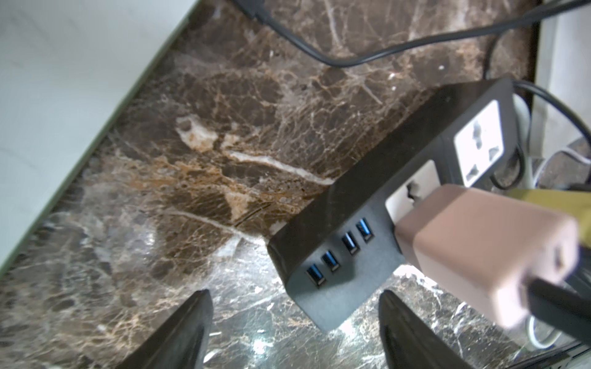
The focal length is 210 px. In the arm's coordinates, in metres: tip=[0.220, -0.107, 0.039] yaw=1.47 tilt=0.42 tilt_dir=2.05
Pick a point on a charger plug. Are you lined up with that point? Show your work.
Charger plug: pixel (485, 241)
Where the gripper would land: (292, 300)
Offset right in the picture: about 0.062 m
Offset up in the picture: about 0.034 m
Picture right, in the arm's axes = (cos(yaw), sin(yaw)) = (cos(1.47), sin(1.47)) = (0.101, 0.995)
Picture up, in the arm's axes = (-sin(yaw), cos(yaw)) = (-0.995, 0.101)
Move = offset right * picture right + offset up * picture up = 0.062 * (0.101, 0.995) + 0.034 * (-0.995, 0.101) = (-0.028, 0.065) m
Goal = tip + move = (0.220, -0.107) + (-0.028, 0.065) = (0.192, -0.042) m
Distance to move = sqrt((-0.028)^2 + 0.065^2) = 0.071 m
Lined up (within 0.02 m)? 0.071 >= 0.02, so no
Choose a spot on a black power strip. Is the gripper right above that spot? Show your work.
Black power strip: pixel (335, 254)
Where the gripper would land: (292, 300)
Offset right in the picture: about 0.020 m
Offset up in the picture: about 0.019 m
Picture right, in the arm's axes = (cos(yaw), sin(yaw)) = (cos(1.47), sin(1.47)) = (0.101, 0.995)
Picture up, in the arm's axes = (-sin(yaw), cos(yaw)) = (-0.995, 0.101)
Move = offset right * picture right + offset up * picture up = 0.020 * (0.101, 0.995) + 0.019 * (-0.995, 0.101) = (-0.017, 0.022) m
Goal = tip + move = (0.220, -0.107) + (-0.017, 0.022) = (0.203, -0.085) m
Distance to move = sqrt((-0.017)^2 + 0.022^2) = 0.028 m
Lined up (within 0.02 m)? 0.028 >= 0.02, so no
